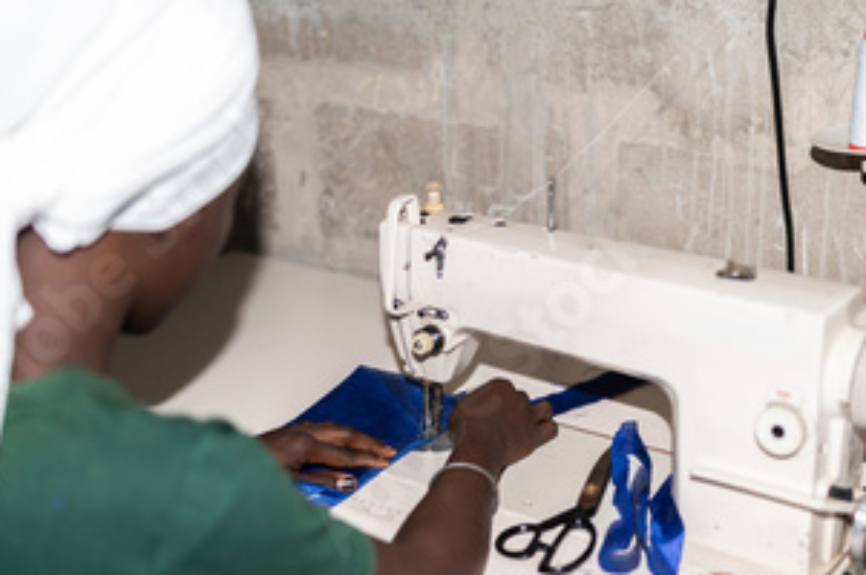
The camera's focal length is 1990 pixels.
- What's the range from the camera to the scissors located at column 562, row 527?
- From the viewpoint of this photo, the scissors located at column 562, row 527 is 177 cm away.
